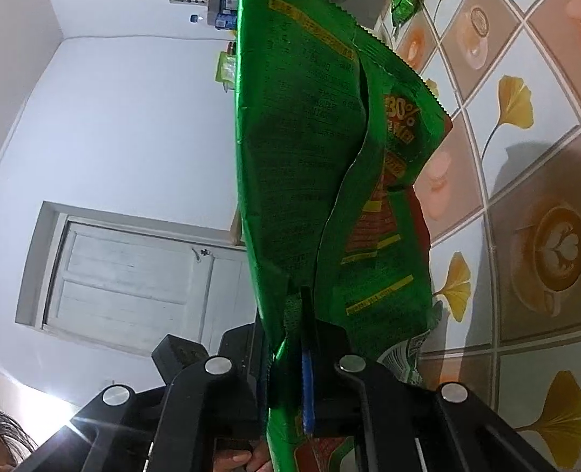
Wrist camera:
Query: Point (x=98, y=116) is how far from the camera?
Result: 210.7 cm
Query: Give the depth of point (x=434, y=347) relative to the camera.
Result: 23.8 cm
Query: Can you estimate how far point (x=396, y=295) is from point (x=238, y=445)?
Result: 21.7 cm
